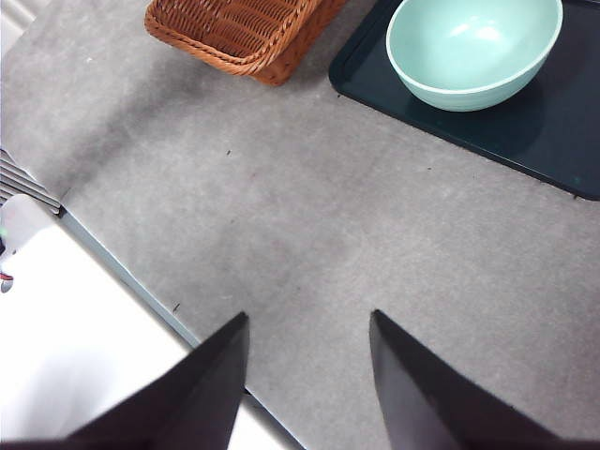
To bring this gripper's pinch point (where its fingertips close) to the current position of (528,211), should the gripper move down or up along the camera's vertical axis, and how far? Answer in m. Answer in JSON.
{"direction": "up", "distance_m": 0.039}

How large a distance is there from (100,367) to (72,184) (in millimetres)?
223

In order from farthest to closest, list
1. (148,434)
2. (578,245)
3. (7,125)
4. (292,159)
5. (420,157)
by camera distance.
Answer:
(7,125) → (292,159) → (420,157) → (578,245) → (148,434)

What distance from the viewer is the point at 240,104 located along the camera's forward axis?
17.55 inches

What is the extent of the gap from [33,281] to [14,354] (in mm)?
76

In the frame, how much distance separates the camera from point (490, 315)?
28.9 cm

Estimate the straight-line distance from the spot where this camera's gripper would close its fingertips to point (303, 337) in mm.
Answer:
214

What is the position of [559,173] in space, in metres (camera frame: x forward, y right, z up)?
(0.303, 0.179, 0.036)

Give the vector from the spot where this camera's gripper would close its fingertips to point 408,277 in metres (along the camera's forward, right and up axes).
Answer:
(0.194, 0.075, -0.011)

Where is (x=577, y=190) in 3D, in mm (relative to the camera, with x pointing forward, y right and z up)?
(294, 187, 23)

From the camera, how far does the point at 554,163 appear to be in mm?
307

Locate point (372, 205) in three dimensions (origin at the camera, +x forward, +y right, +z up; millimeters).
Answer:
(349, 54, 15)

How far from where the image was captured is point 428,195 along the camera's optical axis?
1.101 ft

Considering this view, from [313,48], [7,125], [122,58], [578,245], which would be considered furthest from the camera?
[7,125]

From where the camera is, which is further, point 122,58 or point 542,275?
point 122,58

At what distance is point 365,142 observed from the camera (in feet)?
1.230

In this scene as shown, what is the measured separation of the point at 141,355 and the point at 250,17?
37.1 centimetres

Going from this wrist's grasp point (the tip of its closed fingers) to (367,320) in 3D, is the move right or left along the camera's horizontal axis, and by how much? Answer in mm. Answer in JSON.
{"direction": "right", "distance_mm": 44}

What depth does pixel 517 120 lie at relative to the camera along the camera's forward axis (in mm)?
331

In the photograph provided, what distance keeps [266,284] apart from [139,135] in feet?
0.829

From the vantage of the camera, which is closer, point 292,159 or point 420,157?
point 420,157

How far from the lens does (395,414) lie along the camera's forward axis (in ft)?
0.320

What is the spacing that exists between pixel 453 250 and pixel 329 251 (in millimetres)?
96

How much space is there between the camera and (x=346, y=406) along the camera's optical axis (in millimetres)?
300

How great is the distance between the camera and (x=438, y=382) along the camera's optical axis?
82 mm

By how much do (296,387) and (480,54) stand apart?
1.020 feet

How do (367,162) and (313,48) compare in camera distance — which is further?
(313,48)
